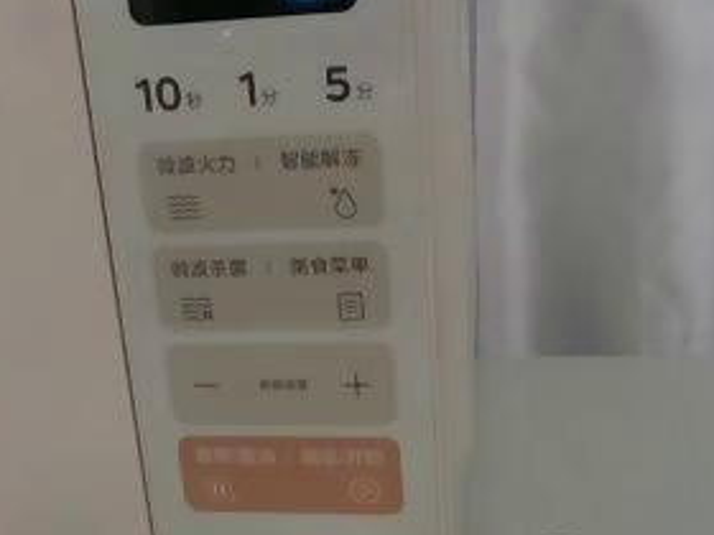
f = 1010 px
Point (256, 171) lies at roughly 23.4 centimetres from the camera.
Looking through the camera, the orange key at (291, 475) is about 26.2 centimetres away.
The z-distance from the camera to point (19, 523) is 27.9 centimetres.
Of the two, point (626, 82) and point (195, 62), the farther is point (626, 82).
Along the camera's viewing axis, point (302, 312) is 24.6 centimetres out.
